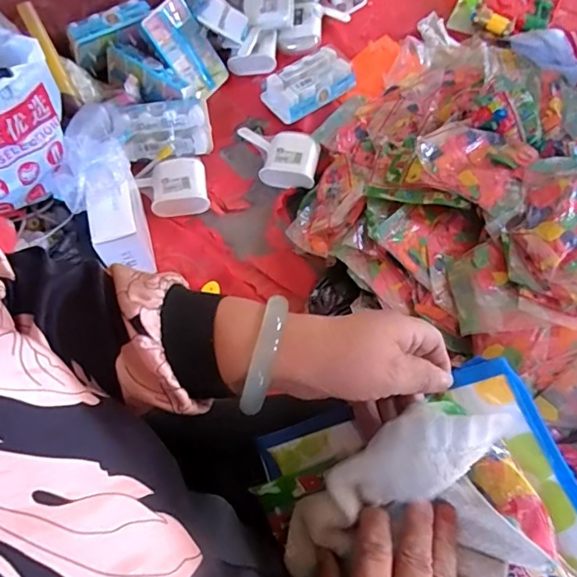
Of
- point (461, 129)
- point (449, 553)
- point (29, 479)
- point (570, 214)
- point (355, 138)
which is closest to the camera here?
point (29, 479)

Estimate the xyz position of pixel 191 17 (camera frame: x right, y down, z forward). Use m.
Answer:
(-0.191, -0.533, 0.959)

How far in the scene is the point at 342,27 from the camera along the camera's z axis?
113.9 cm

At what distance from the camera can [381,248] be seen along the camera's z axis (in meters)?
0.85

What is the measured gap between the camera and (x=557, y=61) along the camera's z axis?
104.4 centimetres

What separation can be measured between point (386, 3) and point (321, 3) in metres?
0.19

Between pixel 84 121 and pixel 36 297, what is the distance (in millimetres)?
625

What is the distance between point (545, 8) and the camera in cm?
114.6

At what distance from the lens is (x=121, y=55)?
958mm

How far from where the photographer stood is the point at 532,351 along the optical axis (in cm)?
73.8

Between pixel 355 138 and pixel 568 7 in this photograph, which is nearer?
pixel 355 138

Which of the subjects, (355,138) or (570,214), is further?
(355,138)

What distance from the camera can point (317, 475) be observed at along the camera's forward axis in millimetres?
334

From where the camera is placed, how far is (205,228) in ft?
3.02

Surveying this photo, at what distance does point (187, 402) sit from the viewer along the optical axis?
0.942 feet

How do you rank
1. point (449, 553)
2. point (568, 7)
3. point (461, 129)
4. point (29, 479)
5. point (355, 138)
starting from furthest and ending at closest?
point (568, 7) > point (355, 138) > point (461, 129) > point (449, 553) > point (29, 479)

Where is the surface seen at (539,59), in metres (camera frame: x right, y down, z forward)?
(0.548, -0.500, 1.064)

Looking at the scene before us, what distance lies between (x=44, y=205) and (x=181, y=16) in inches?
18.34

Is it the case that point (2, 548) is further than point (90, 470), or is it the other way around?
point (90, 470)

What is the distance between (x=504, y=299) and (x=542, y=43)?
0.64 m

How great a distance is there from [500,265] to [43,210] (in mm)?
784

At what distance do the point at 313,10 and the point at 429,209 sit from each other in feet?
1.88

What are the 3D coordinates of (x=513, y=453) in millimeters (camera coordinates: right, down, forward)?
(156, 115, 339)
